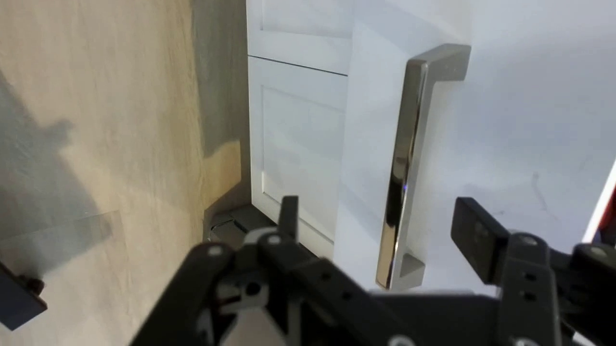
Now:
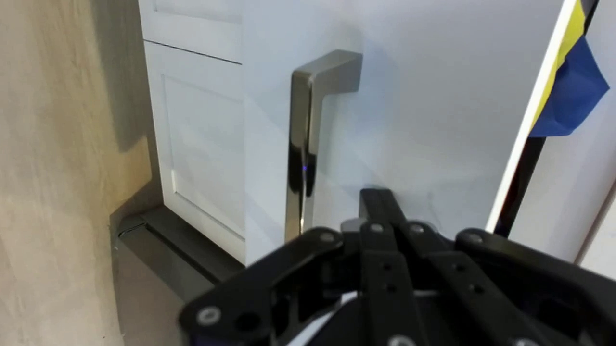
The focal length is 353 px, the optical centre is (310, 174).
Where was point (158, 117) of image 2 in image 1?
[254, 123]
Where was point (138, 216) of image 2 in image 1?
[227, 213]
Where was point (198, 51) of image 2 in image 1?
[299, 63]
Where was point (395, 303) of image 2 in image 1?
on the gripper
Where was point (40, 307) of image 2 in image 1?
[144, 286]
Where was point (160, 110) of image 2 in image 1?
[256, 117]
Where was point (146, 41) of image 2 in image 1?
[250, 56]
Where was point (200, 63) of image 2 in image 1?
[300, 75]
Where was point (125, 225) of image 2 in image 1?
[216, 220]
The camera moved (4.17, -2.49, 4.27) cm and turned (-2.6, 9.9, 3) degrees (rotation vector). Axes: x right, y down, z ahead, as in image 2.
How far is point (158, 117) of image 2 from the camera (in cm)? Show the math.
Match in image 1: (254, 123)
Lens distortion: small
Corrected for the turn = (254, 123) rotated by (2.6, -9.9, -3) degrees = (185, 109)
Shift in x = 185 - 158 = 27 px
Pixels from centre = 185 - 310 = -125 px
Depth = (focal length × move right - pixels from centre × move ahead) / shift = (353 × 4.17 - (-125) × 4.27) / 27 = (1472.01 - (-533.75)) / 27 = 2005.76 / 27 = 74.3 cm
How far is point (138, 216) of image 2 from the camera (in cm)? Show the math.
Match in image 1: (227, 213)
Lens distortion: small
Corrected for the turn = (227, 213) rotated by (2.6, -9.9, -3) degrees = (162, 205)
Shift in x = 162 - 138 = 24 px
Pixels from centre = 162 - 310 = -148 px
Depth = (focal length × move right - pixels from centre × move ahead) / shift = (353 × 4.17 - (-148) × 4.27) / 24 = (1472.01 - (-631.96)) / 24 = 2103.97 / 24 = 87.7 cm
